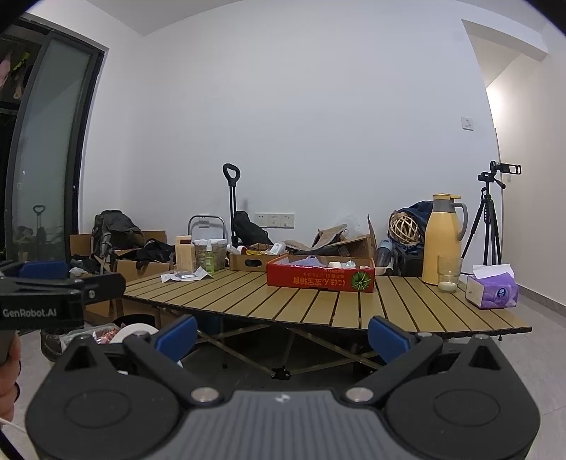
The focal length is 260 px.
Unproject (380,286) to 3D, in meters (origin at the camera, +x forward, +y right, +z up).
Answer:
(0.785, 0.300, -0.096)

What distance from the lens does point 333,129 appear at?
1.449 m

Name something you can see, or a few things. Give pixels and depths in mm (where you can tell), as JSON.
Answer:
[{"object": "glass", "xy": [449, 278]}, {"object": "purple tissue pack", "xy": [492, 292], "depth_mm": 491}, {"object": "yellow thermos", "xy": [444, 239], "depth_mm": 733}, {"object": "tripod", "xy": [486, 219], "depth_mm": 1040}, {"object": "slatted wooden table", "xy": [318, 308], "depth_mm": 597}, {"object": "red cardboard box", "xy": [320, 277], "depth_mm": 750}]

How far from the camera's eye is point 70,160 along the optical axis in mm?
1421

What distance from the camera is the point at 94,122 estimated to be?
1.522 metres

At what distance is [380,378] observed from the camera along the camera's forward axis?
0.206 ft

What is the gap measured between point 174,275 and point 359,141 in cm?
124.8

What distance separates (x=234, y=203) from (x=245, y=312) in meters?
0.972

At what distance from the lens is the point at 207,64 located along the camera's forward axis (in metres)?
1.573

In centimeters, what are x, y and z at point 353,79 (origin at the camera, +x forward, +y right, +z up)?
(136.5, 44.3, 112.8)

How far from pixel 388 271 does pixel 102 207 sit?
2065 mm

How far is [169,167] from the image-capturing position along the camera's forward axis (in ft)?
5.714

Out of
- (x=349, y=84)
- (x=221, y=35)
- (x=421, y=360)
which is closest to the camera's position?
(x=421, y=360)

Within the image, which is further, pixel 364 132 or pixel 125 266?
pixel 364 132

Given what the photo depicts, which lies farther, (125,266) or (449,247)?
(125,266)

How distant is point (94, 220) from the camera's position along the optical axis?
1.619 m

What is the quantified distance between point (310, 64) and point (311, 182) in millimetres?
851

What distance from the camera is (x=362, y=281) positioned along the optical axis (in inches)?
28.23
